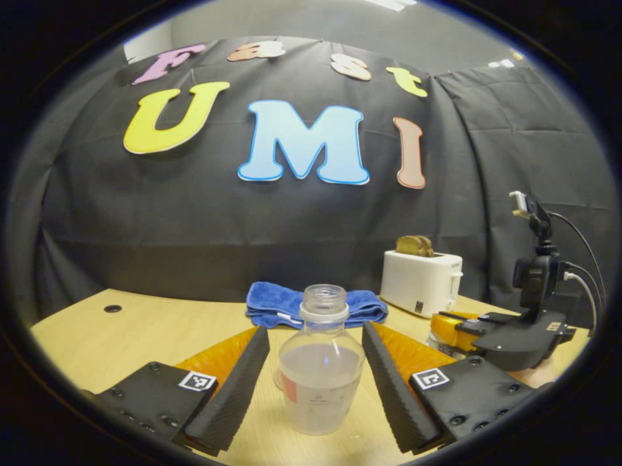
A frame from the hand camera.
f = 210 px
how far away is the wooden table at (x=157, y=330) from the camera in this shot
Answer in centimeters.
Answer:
It's roughly 32.3 cm from the lens.
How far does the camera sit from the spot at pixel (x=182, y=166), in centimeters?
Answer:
About 47.0 cm from the camera.
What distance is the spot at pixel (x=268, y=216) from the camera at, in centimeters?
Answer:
I'd estimate 52.5 cm.
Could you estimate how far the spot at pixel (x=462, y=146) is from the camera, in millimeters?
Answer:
Maybe 686 mm.
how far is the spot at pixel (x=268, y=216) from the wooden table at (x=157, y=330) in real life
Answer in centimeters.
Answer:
Straight line: 43.5 cm.
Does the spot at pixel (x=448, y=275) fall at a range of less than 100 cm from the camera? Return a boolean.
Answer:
True
